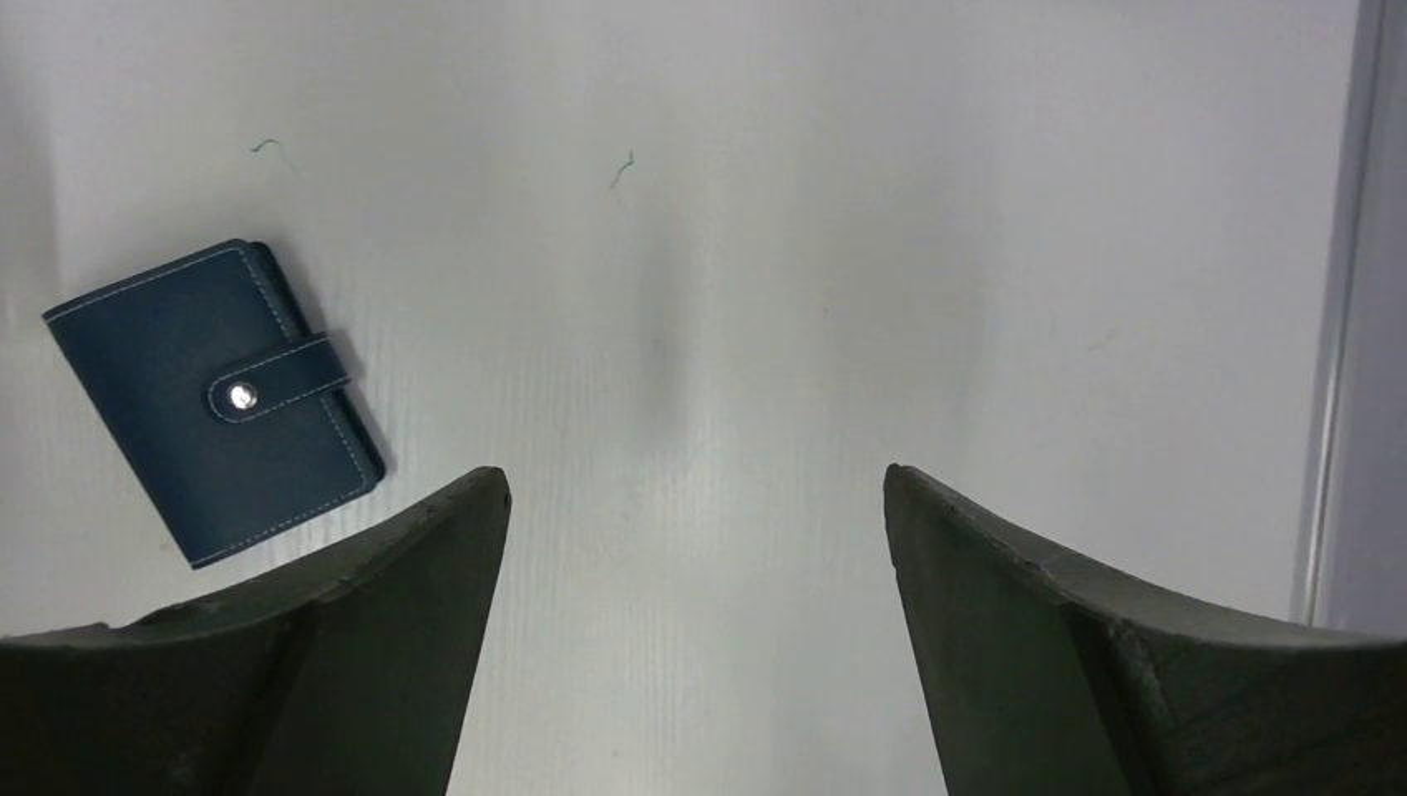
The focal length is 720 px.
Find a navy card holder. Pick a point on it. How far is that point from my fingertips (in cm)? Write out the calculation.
Where the fingertips would meet: pixel (692, 481), depth ~ 15.0 cm
Navy card holder: pixel (208, 372), depth ~ 25.8 cm
Ahead = object depth - fingertip depth = 25.8 - 15.0 = 10.8 cm
Right of the fingertips ~ -17.7 cm
Down from the fingertips ~ -2.7 cm
Straight-line distance = sqrt(ahead**2 + right**2 + down**2) = sqrt(10.8**2 + (-17.7)**2 + (-2.7)**2) = 20.9 cm
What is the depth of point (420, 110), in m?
0.280
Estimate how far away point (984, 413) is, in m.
0.340
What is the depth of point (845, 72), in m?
0.312
